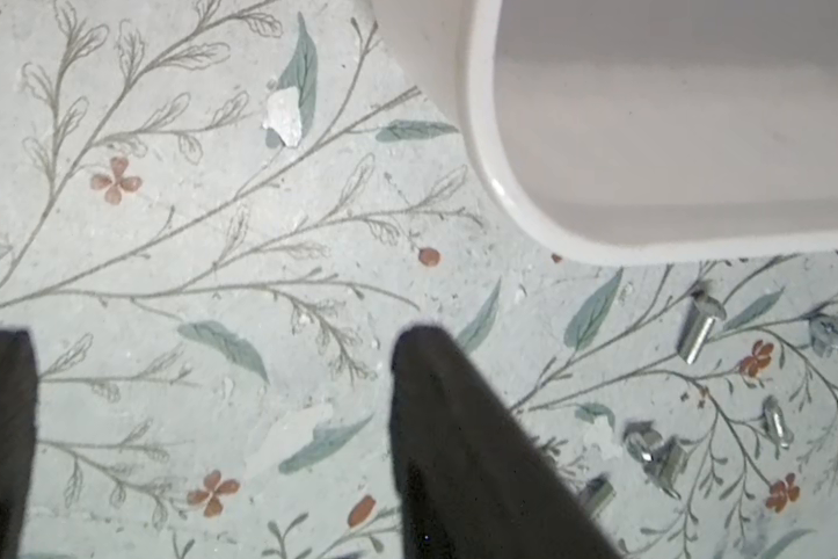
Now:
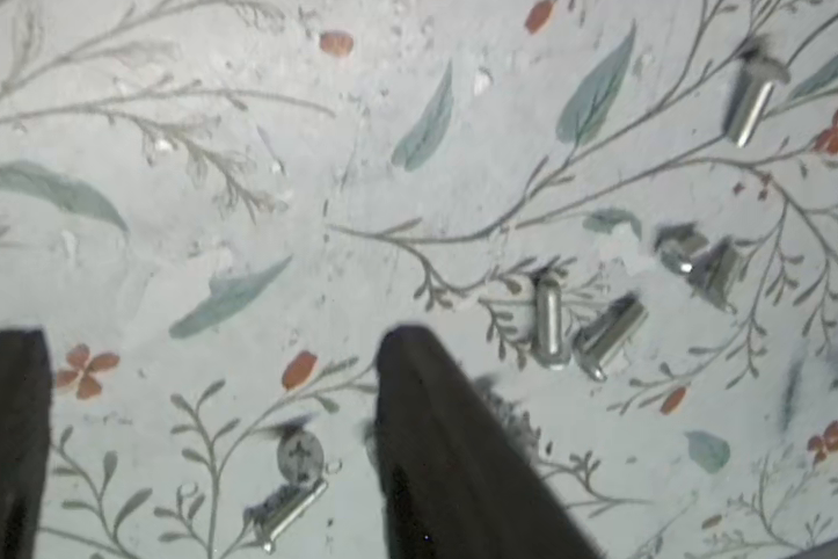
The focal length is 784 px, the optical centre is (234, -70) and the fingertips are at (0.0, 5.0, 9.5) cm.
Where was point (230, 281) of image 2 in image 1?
[327, 430]
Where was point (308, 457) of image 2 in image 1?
out of view
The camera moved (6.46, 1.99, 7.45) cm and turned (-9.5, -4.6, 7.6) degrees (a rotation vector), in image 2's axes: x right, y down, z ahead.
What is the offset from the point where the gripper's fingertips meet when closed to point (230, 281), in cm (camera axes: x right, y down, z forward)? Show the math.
Same point in image 1: (327, 430)
Lens distortion: small
Without the rotation = (327, 430) rotated by (9.5, 4.6, -7.6) degrees = (434, 250)
Shift in x = 434 − 230 = 204 px
Pixels from centre = 434 − 234 = 200 px
Depth = (focal length × move right − pixels from centre × move ahead) / shift = (784 × 6.46 − 200 × 7.45) / 204 = (5064.64 − 1490) / 204 = 3574.64 / 204 = 17.5 cm
Right of the camera ≈ -0.1 cm
Down from the camera ≈ 7.3 cm
From the fingertips = (right, down, depth) − fingertips = (-0.1, 7.3, 17.5) − (0.0, 5.0, 9.5) = (-0.1, 2.3, 8.0) cm
Would closing now pinch that exact spot? no
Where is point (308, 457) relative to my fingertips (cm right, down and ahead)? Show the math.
Same point in image 1: out of view, so can't triangulate
Estimated depth ≈ 19.8 cm
Right of the camera ≈ 1.9 cm
Down from the camera ≈ 12.5 cm
From the fingertips = (right, down, depth) − fingertips = (1.9, 12.5, 19.8) − (0.0, 5.0, 9.5) = (1.9, 7.5, 10.3) cm
Would closing now pinch that exact spot? no
